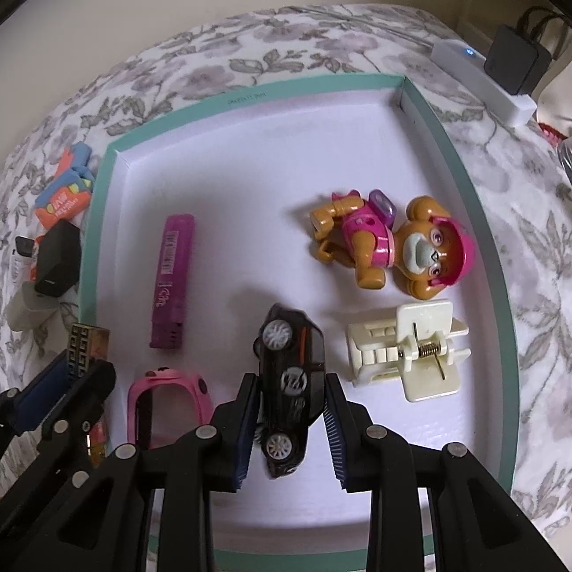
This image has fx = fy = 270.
> Suppose wrapping paper unrolled sideways across the frame reached the magenta rectangular tube first and the black toy car second. Which edge, left or right, did it start at?
(A) right
(B) left
B
> If a grasp were aimed at the exact centre of this view, on which side of the magenta rectangular tube would the gripper close, right or left?
(A) left
(B) right
B
